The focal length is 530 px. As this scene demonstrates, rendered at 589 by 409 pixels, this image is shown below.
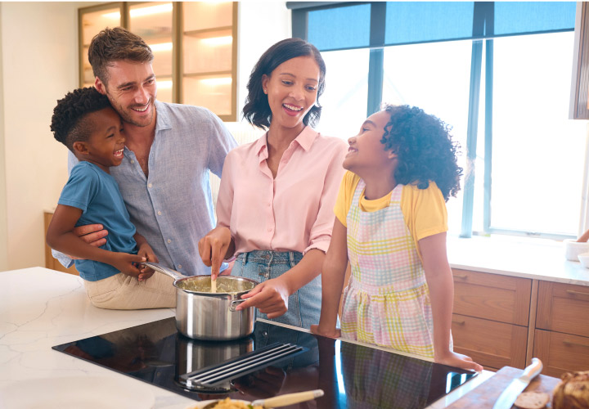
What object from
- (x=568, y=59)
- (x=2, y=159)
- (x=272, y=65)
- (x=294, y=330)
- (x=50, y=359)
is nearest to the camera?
(x=50, y=359)

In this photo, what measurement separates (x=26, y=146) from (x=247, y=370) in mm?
4100

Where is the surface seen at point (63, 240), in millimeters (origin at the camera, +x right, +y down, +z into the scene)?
(-609, 96, 1396)

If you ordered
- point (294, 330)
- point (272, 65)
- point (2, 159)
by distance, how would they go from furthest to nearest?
1. point (2, 159)
2. point (272, 65)
3. point (294, 330)

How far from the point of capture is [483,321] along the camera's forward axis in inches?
100

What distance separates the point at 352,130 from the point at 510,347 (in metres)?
1.89

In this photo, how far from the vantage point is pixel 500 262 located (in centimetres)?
261

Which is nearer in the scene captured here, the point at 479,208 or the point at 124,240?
the point at 124,240

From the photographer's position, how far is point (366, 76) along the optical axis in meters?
3.74

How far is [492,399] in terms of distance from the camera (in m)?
0.83

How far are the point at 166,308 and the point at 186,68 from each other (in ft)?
9.16

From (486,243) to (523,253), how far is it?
31 cm

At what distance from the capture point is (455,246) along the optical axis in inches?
123

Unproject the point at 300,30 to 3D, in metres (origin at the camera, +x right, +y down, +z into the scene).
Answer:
(0.04, -1.27, 3.87)

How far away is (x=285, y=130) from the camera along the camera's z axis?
5.21 feet

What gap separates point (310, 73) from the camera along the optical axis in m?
1.50

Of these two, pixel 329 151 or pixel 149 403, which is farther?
pixel 329 151

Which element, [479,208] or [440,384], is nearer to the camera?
[440,384]

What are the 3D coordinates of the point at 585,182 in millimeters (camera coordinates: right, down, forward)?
(1578, -122, 2875)

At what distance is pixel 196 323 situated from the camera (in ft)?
3.69

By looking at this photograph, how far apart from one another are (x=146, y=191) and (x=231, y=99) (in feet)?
7.00

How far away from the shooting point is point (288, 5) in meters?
3.87

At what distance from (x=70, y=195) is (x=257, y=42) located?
2.60 metres
